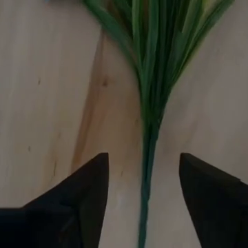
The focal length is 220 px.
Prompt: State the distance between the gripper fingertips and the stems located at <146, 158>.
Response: Around 3.2 cm.

